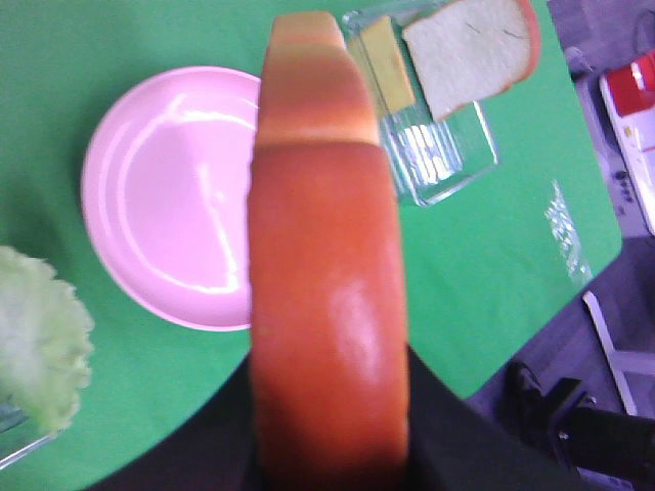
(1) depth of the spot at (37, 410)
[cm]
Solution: 26.6 centimetres
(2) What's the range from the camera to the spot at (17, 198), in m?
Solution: 0.331 metres
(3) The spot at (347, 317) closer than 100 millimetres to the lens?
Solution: yes
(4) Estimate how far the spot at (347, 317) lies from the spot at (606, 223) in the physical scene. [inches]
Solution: 31.9 inches
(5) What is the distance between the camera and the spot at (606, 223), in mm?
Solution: 756 millimetres
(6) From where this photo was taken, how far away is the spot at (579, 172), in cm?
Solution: 72.6 centimetres
